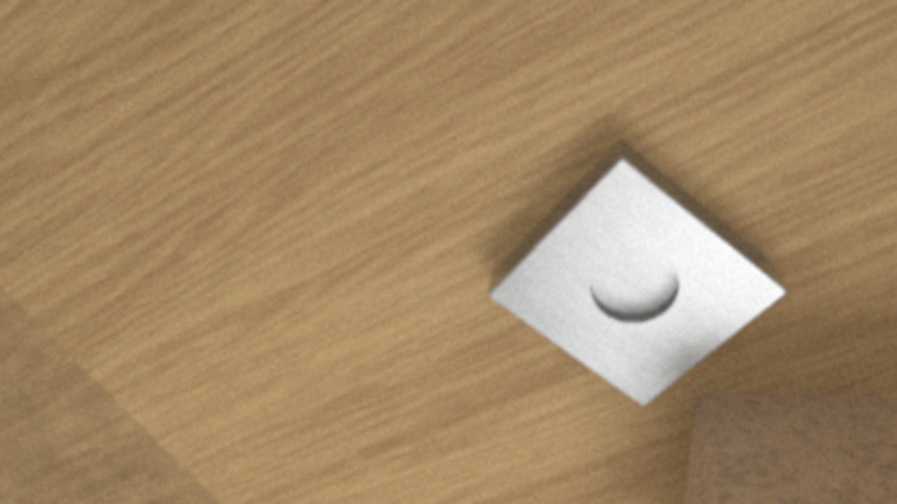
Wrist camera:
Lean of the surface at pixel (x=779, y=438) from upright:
0 degrees
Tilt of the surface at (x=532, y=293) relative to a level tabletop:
0 degrees
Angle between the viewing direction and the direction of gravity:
31 degrees
